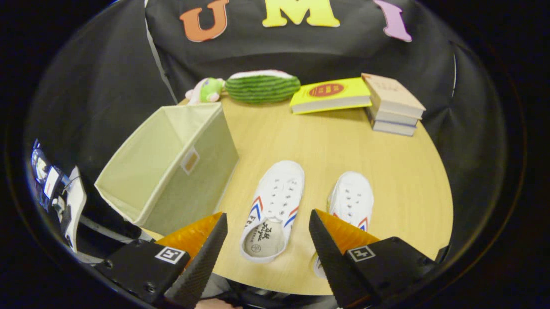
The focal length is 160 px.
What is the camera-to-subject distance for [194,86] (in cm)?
90.5

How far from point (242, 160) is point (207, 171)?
146 millimetres

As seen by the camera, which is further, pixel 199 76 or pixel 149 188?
pixel 199 76

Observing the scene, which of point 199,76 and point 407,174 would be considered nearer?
point 407,174

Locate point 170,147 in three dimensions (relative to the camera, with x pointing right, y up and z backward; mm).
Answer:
(-298, 23, -400)

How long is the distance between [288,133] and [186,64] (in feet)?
2.884

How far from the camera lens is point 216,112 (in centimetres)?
28.2

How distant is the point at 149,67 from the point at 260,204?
3.894 ft

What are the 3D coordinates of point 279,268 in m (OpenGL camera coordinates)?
(0.011, -0.238, -0.229)

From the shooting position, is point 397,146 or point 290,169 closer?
point 290,169

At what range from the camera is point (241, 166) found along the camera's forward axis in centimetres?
41.3

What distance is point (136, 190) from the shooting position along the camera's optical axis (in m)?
0.280

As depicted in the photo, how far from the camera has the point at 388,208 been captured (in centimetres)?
28.1

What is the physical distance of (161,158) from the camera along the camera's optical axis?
1.212 ft

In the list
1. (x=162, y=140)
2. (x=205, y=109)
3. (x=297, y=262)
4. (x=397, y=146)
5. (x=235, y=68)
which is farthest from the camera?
(x=235, y=68)

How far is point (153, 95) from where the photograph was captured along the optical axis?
0.813 metres

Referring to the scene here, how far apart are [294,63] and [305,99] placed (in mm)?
329

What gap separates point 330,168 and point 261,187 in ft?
0.586

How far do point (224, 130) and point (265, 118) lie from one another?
0.258 meters

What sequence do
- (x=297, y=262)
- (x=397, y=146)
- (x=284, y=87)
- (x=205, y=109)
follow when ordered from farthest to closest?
(x=284, y=87)
(x=397, y=146)
(x=205, y=109)
(x=297, y=262)

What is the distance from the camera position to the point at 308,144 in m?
0.446

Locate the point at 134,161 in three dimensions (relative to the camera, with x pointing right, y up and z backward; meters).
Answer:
(-0.325, -0.019, -0.278)

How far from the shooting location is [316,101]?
1.643 feet
